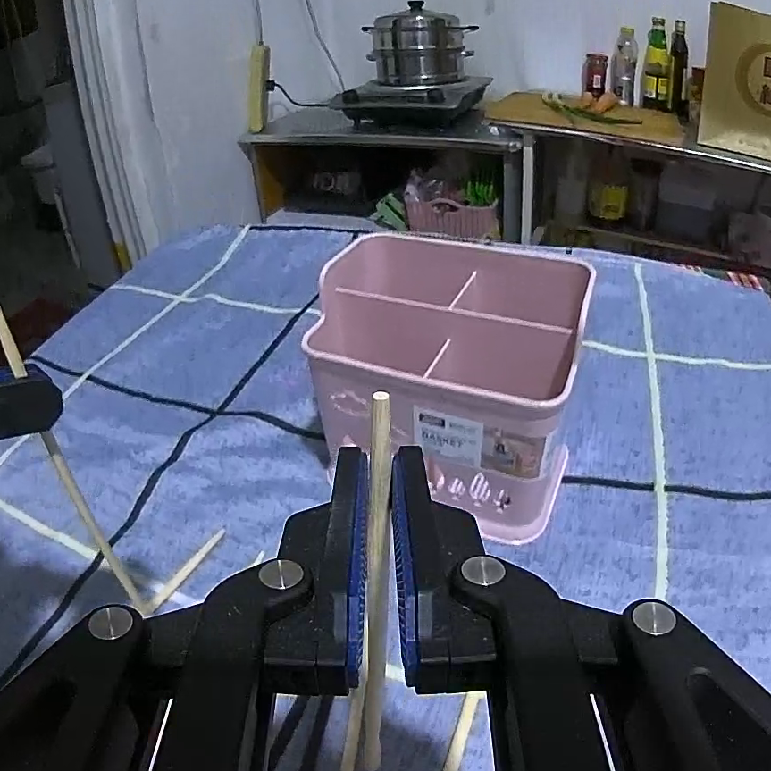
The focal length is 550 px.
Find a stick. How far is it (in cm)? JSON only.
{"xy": [379, 462], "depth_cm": 11.7}
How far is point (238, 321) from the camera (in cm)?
53.7
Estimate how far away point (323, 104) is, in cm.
157.0
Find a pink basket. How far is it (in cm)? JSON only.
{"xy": [439, 216], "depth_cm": 129.8}
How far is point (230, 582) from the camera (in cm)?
7.5
